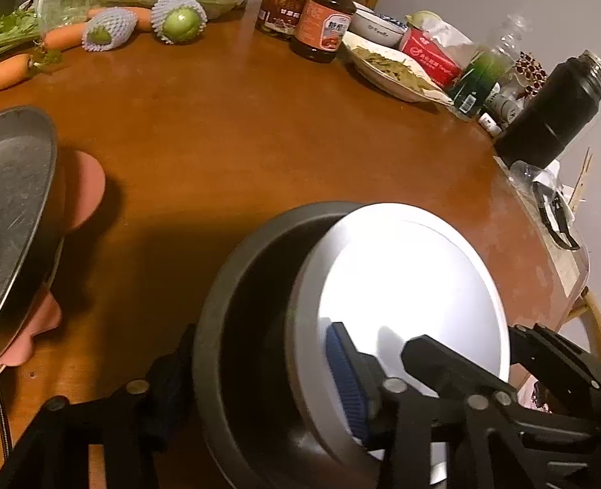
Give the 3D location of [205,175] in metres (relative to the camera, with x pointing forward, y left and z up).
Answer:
(0.173, 0.059, 0.044)

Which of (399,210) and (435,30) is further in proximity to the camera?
(435,30)

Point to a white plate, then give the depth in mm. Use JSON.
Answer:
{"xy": [405, 283], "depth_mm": 137}

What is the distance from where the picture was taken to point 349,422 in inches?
2.89

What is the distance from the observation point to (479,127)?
17.80 inches

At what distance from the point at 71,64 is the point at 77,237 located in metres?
0.233

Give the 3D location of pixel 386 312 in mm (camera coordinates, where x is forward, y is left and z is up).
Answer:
(138, -43, -33)

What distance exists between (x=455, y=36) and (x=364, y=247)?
52.8 centimetres

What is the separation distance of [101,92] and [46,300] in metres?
0.202

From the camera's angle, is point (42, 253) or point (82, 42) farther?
point (82, 42)

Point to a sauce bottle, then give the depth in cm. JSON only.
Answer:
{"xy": [322, 27], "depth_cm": 27.9}

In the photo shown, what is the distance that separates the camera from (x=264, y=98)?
0.783ft

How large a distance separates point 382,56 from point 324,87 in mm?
176

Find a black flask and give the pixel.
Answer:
(552,112)

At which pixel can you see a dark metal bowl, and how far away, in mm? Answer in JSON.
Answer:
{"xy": [224, 397], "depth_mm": 79}

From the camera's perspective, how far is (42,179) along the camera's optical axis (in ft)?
0.290

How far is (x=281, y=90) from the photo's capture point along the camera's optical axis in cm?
25.7

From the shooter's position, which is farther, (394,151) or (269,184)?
(394,151)

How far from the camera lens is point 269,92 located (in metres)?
0.247

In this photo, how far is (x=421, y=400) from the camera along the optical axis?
2.78 inches

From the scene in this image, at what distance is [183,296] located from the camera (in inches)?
5.19
